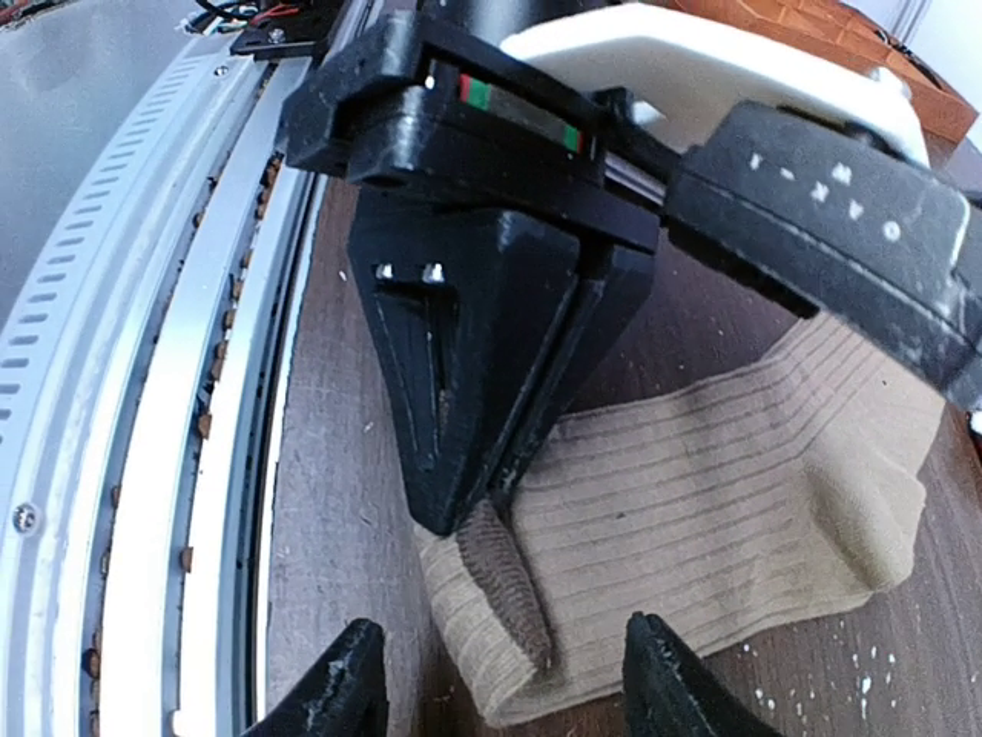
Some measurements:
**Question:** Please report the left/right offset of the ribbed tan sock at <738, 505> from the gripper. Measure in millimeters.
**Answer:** 77 to the right

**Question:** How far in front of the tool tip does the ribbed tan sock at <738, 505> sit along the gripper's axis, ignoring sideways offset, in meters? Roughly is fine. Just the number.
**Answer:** 0.06

